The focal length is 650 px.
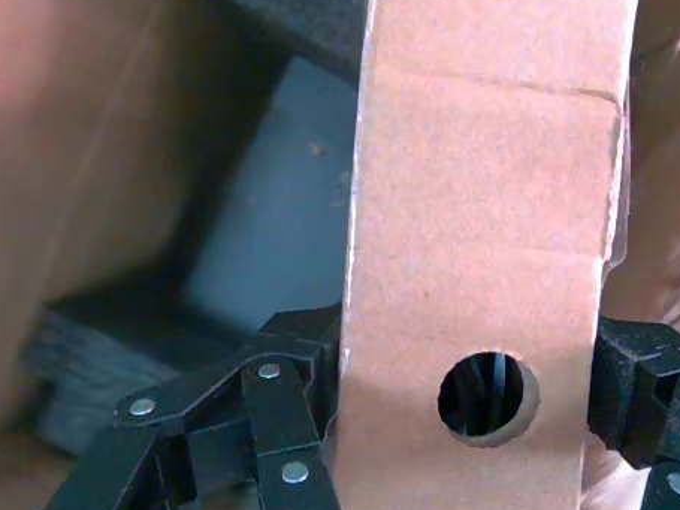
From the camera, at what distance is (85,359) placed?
413 millimetres

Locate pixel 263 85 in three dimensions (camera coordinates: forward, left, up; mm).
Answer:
(476, 52, 120)

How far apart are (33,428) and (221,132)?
237 mm

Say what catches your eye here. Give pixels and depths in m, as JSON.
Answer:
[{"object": "box", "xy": [483, 175], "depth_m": 0.124}]

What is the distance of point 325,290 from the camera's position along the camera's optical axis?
0.492 metres

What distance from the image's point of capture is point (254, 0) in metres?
0.379

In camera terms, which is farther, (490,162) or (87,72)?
(87,72)

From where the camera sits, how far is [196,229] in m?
0.504

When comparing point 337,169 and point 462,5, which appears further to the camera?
point 337,169

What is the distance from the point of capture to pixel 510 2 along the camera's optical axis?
121 mm

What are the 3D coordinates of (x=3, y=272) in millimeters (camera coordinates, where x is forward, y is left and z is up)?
(354, 170, -10)

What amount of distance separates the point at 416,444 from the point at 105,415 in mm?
333

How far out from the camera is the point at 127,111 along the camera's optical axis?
394 millimetres

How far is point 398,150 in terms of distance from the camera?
125mm

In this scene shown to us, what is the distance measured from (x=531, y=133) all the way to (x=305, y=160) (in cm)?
36.5

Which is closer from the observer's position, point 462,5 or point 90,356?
point 462,5

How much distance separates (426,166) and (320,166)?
35.9 cm

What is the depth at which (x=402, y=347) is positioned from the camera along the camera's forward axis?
128mm
